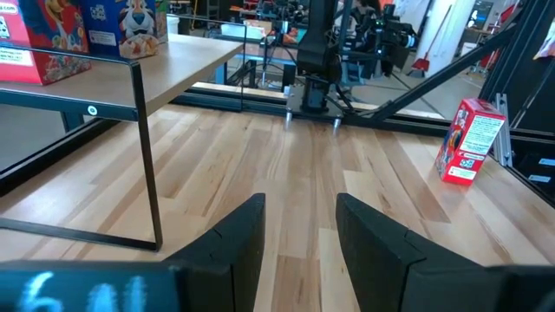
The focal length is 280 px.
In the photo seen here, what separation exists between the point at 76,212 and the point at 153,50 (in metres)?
0.22

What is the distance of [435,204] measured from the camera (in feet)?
1.31

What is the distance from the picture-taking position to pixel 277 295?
25.0cm

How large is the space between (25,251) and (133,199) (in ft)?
0.35

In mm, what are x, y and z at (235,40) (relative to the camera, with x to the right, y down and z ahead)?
(-265, -709, 1680)

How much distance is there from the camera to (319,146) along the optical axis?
52.8 centimetres

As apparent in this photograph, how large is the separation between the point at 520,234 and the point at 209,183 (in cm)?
41.6

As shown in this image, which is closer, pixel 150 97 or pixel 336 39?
pixel 150 97

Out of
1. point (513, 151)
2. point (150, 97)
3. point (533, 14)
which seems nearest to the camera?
point (150, 97)

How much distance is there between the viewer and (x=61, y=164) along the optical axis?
38.7 cm

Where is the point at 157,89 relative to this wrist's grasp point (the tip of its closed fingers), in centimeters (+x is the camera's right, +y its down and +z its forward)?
(-12.0, -8.1, 14.2)

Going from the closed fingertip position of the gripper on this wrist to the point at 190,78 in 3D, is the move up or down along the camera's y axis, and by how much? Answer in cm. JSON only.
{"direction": "up", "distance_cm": 10.6}

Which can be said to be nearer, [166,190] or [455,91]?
[166,190]

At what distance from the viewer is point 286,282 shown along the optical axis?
0.858 ft

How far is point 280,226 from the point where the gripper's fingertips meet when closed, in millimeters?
227

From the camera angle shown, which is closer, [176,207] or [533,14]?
[176,207]

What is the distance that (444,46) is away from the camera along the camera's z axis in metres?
4.67

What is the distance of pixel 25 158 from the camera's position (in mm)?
358

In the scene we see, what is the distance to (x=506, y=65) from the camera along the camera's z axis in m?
0.55

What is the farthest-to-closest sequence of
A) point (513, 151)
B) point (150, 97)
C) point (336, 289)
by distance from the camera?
point (513, 151)
point (336, 289)
point (150, 97)

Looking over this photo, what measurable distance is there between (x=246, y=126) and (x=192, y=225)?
294 millimetres

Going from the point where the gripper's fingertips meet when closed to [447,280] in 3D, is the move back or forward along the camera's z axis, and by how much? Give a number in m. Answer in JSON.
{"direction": "back", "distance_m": 0.062}

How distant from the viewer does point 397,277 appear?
63 millimetres

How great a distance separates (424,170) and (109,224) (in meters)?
0.48

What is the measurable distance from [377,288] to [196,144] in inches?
17.48

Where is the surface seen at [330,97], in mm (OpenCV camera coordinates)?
(119, -142, 655)

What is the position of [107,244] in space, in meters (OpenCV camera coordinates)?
(-0.172, 0.086, 0.277)
